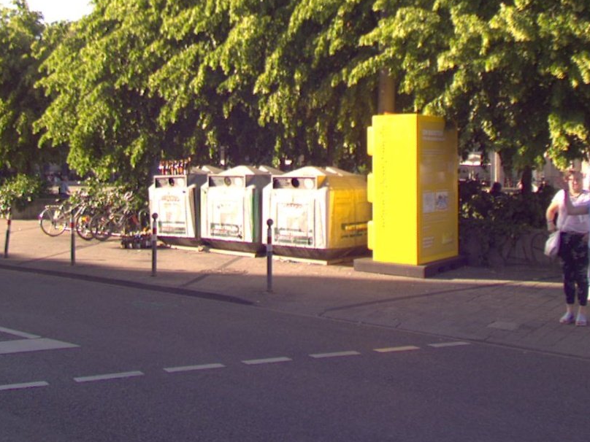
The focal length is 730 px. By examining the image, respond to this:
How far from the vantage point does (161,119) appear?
53.4 feet

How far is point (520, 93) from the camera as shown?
11.0 meters

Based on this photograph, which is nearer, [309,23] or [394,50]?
[394,50]

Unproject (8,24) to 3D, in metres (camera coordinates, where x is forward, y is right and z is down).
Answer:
(24.46, -10.08, -6.69)

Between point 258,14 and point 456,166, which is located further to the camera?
point 258,14

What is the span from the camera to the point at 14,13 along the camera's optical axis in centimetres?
2464

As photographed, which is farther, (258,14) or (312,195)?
(258,14)

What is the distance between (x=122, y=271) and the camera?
12.0 meters

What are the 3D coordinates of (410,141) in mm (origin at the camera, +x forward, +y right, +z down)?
(11212, 1747, -1180)

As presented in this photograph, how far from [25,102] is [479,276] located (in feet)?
56.5

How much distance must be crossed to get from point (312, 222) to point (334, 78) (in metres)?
2.92

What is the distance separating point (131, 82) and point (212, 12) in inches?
111

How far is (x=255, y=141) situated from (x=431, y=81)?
17.6 feet

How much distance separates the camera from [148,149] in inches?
652

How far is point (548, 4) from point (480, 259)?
13.1 ft

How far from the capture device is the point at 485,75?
11112 mm

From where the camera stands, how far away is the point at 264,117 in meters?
13.8

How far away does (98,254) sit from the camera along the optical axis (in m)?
14.4

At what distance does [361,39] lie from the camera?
13490 millimetres

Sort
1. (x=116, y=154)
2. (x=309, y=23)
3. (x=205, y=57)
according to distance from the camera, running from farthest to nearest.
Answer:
(x=116, y=154) → (x=205, y=57) → (x=309, y=23)

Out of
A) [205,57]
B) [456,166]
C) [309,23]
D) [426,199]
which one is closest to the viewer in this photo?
[426,199]

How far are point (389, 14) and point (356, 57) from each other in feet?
3.56

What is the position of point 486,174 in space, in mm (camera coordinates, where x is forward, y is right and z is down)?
(13932, 3548, -862)
